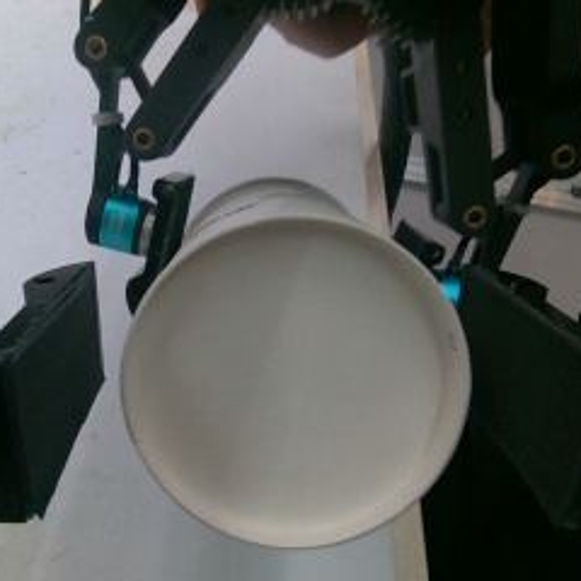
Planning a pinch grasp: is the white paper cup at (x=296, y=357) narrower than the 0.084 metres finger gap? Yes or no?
Yes.

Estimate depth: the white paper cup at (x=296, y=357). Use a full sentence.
Relative to the camera, the white paper cup at (x=296, y=357) sits at a depth of 0.080 metres.

